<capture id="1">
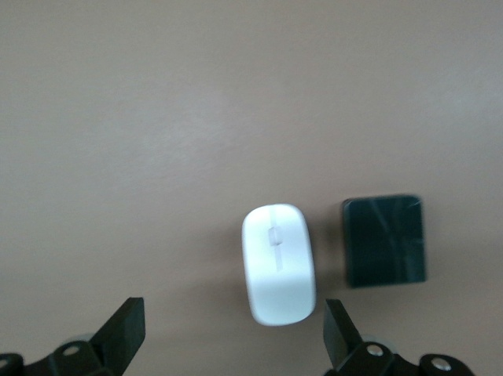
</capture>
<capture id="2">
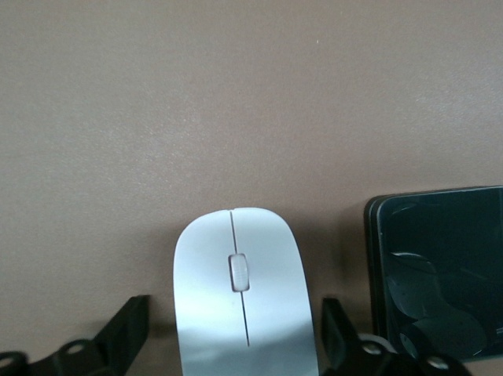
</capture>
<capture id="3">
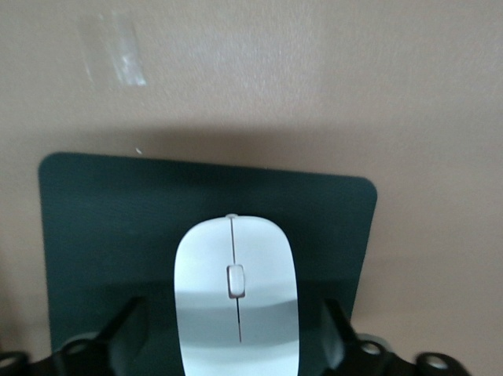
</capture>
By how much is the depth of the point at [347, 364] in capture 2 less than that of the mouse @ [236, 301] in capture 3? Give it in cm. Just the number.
4.6
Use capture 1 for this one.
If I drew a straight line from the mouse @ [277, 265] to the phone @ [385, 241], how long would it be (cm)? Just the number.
10.2
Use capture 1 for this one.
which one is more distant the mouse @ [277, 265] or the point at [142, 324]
mouse @ [277, 265]
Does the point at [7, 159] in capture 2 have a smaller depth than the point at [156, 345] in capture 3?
yep
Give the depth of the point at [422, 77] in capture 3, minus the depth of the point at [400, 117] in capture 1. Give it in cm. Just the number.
-14.8
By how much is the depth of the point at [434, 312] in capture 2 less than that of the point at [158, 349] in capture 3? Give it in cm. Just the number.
2.2
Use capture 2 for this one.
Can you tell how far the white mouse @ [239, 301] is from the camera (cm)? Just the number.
13.1
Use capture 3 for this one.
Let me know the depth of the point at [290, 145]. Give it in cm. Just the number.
14.8
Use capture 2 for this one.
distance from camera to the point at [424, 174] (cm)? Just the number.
16.1
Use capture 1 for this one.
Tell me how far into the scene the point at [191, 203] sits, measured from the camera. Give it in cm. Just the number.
29.0
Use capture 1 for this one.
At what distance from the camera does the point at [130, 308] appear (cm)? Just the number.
13.6
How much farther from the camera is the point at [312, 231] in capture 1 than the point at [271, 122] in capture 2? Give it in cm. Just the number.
14.1
